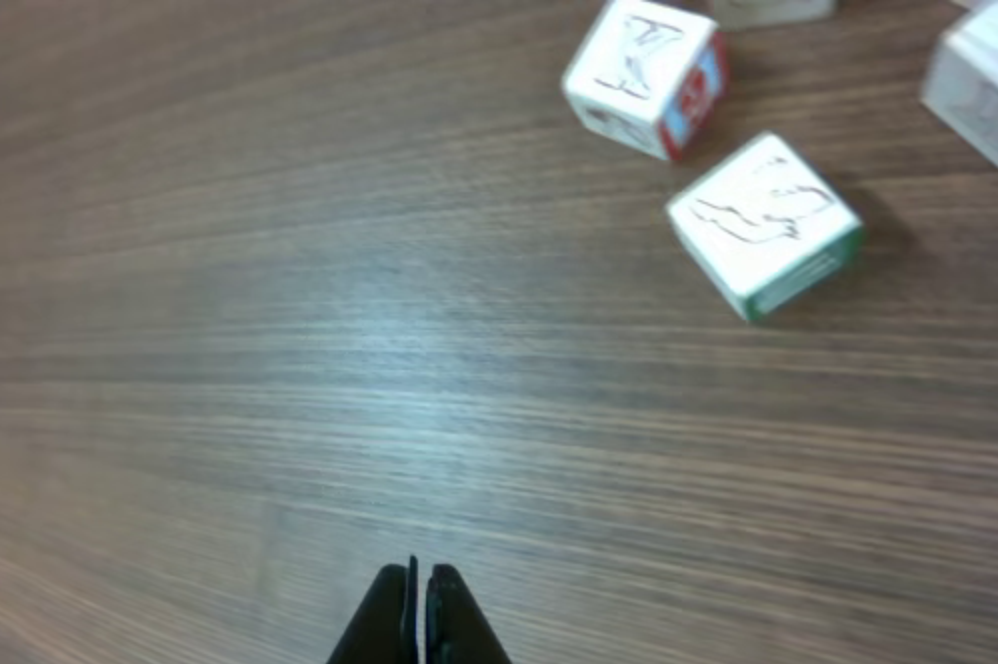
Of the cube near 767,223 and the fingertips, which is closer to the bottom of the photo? The fingertips.
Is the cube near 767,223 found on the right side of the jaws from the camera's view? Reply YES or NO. YES
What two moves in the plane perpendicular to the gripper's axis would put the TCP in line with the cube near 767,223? Right: 8.1cm, up: 3.7cm.
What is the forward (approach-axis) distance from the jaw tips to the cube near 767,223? About 8.0cm.
